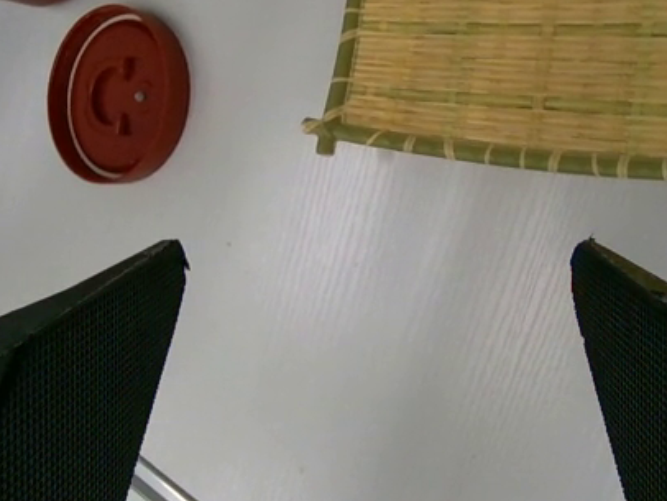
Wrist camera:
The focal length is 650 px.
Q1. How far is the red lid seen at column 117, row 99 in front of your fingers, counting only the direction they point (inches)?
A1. Looks like 9.1 in.

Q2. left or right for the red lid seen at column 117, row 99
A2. Left, no doubt.

